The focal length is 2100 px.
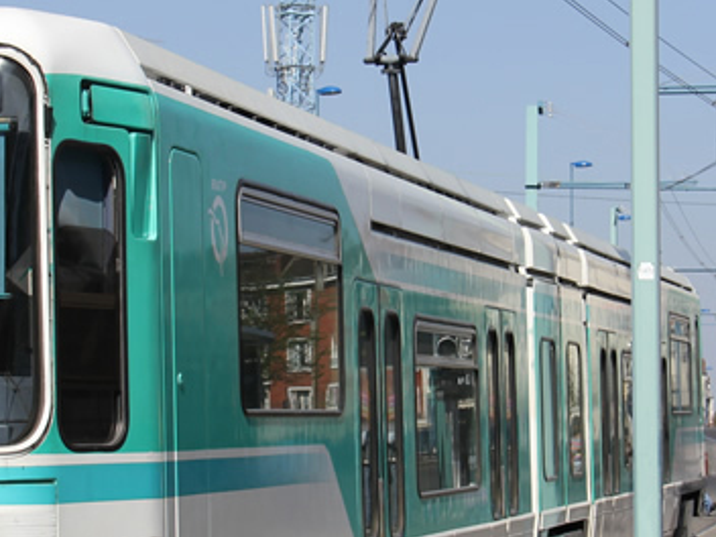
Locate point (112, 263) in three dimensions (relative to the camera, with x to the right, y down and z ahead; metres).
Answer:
(-1.02, -0.02, 8.72)

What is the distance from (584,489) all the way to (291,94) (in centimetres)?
4069

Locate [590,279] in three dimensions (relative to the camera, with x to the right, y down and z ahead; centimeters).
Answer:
(213, 10, 1921)

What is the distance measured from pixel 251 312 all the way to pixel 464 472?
4227 millimetres

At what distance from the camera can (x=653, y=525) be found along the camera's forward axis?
62.7ft

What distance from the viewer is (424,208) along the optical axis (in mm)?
13571

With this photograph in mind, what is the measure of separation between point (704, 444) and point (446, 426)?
41.3ft

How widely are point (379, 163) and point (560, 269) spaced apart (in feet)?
16.4

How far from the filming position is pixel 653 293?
1925 centimetres

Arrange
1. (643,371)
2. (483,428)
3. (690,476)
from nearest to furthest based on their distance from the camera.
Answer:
(483,428)
(643,371)
(690,476)

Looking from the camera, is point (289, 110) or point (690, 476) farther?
point (690, 476)

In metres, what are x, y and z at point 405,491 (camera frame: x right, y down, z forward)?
(0.29, 1.34, 12.57)

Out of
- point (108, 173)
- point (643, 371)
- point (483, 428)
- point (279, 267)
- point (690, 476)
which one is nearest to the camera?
point (108, 173)

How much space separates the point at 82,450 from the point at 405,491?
4.35 metres

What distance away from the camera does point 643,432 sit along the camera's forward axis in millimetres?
19174

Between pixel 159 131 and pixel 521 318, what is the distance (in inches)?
294

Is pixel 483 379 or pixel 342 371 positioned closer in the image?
pixel 342 371

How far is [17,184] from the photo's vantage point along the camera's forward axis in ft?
27.8

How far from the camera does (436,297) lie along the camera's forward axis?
13621 millimetres

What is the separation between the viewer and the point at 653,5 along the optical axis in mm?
19163

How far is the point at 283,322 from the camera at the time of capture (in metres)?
10.7

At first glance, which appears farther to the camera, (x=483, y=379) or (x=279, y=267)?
(x=483, y=379)

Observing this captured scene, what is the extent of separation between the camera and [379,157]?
13.2 meters
